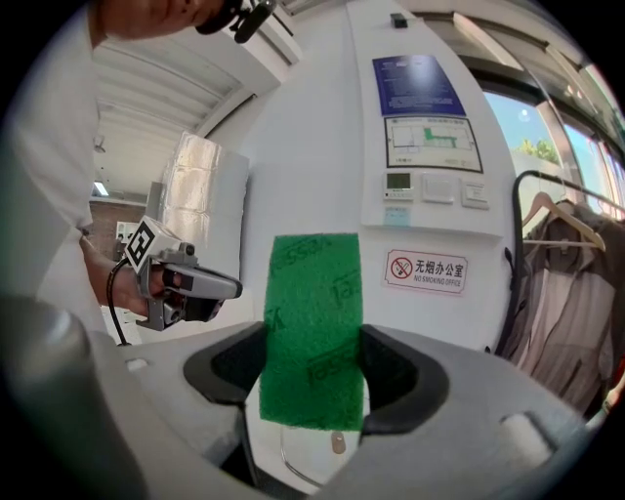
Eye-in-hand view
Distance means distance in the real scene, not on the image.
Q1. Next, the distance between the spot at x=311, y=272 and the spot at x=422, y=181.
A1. 45.2cm.

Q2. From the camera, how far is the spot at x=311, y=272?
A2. 9.8cm.

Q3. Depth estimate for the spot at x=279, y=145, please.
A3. 66.6cm.

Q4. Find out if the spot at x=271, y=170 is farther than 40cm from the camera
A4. Yes.

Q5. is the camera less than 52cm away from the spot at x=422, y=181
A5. Yes.

